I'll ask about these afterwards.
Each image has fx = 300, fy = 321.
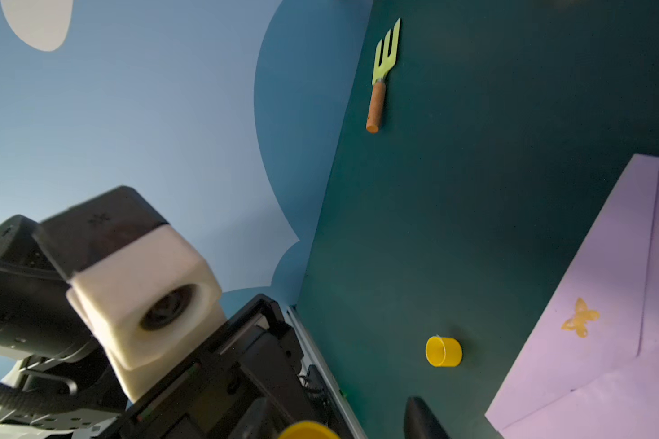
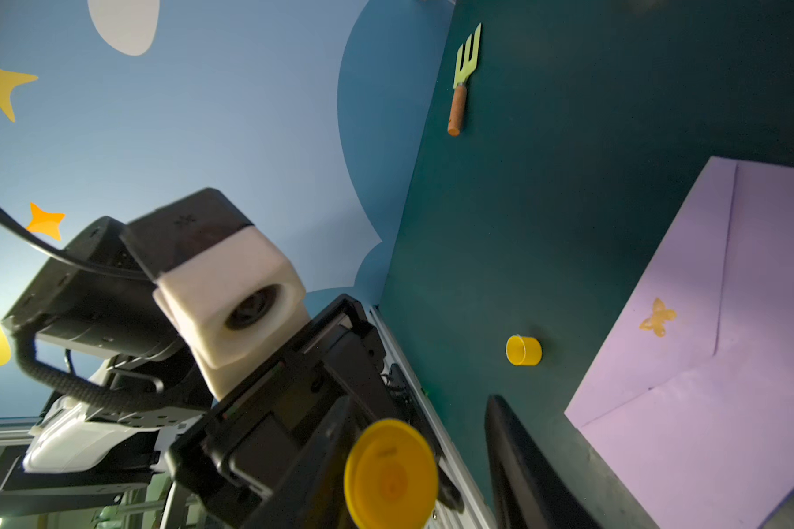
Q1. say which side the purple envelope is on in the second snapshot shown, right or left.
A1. right

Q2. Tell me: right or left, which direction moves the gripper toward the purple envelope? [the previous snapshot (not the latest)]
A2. right

